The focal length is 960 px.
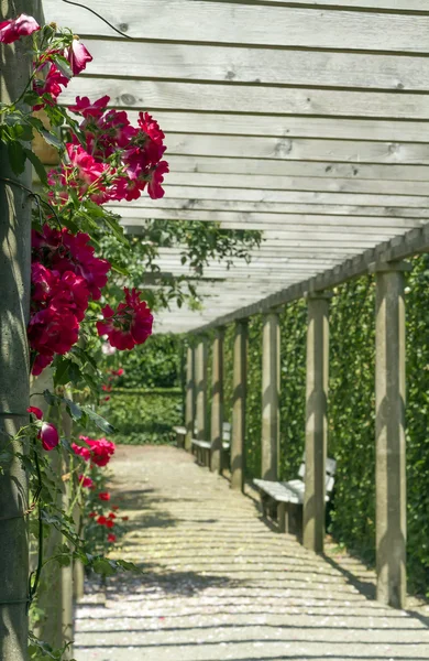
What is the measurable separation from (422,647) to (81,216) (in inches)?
189

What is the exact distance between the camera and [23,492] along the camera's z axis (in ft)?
5.29

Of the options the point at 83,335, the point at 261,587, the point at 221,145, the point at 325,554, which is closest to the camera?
the point at 83,335

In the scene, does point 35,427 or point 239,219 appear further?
point 239,219

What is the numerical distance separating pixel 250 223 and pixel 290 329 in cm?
596

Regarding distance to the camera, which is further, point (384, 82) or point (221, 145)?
point (221, 145)

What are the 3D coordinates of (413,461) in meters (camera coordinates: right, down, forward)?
(1.54, 1.01, 7.48)

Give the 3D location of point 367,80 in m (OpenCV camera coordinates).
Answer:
(0.61, -1.00, 3.85)

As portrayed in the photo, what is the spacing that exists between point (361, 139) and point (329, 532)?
20.8 feet

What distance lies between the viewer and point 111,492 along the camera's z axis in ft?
44.5

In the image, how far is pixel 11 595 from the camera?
1.58 m

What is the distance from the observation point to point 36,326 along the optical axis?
163cm

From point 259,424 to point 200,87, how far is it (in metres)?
10.6

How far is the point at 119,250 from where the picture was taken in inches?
242

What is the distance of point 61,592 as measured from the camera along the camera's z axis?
4113 millimetres

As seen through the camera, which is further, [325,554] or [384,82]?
[325,554]

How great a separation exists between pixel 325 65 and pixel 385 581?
4.36 meters

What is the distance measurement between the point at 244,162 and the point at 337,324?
16.8ft

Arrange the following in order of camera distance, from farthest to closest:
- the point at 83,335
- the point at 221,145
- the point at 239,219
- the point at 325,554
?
the point at 325,554 > the point at 239,219 > the point at 221,145 > the point at 83,335

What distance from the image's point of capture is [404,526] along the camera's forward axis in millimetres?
6969

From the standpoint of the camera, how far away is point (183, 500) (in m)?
13.0

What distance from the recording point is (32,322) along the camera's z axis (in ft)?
5.34

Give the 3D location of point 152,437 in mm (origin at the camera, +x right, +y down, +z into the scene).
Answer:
(-1523, 2629, 23578)
